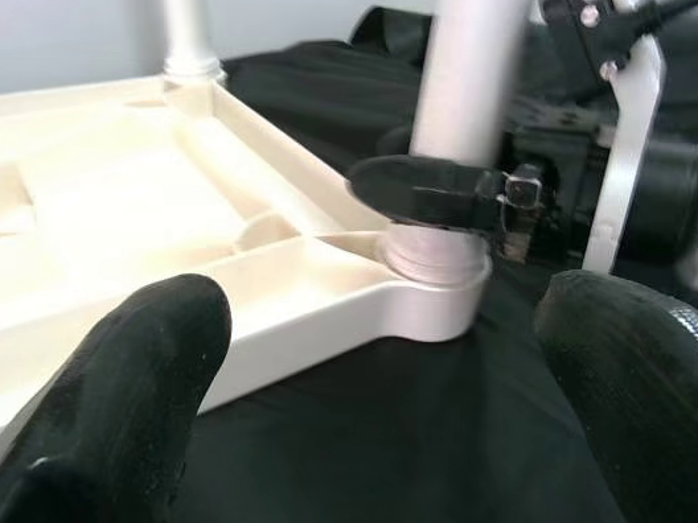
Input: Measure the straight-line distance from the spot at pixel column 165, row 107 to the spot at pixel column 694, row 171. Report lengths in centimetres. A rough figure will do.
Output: 34
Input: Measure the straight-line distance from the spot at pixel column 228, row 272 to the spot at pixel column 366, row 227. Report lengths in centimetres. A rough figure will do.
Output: 8
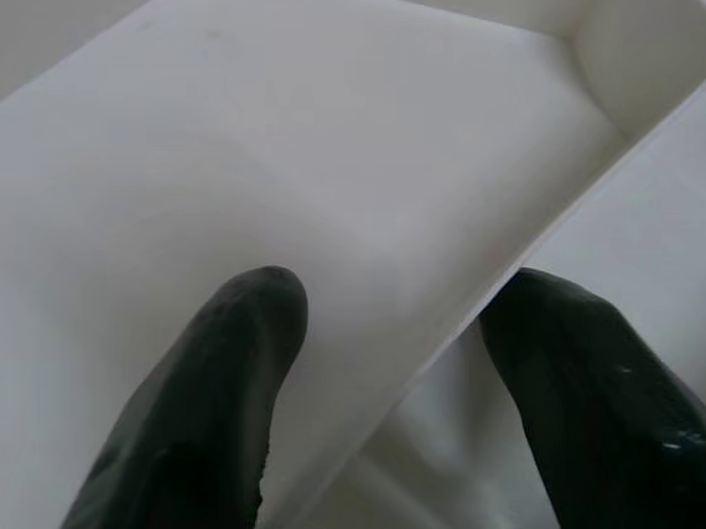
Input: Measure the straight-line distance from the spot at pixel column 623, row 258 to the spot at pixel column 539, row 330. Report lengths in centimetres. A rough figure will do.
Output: 5
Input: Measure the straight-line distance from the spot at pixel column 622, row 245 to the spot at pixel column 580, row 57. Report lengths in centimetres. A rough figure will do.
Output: 6
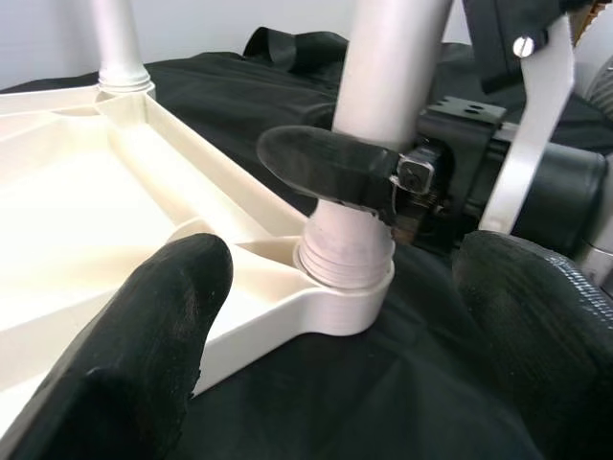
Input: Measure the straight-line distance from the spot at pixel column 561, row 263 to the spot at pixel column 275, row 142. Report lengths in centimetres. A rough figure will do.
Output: 12
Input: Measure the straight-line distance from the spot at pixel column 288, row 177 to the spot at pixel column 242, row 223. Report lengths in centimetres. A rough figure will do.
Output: 10
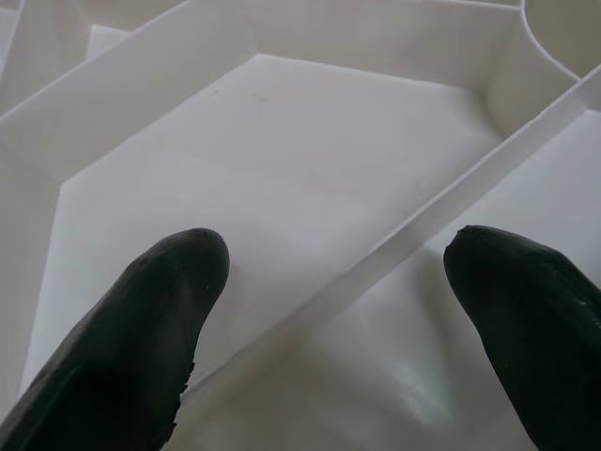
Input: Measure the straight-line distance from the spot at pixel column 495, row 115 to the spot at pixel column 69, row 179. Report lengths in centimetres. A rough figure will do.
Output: 17
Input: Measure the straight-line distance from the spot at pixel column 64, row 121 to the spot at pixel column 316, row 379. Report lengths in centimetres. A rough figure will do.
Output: 13
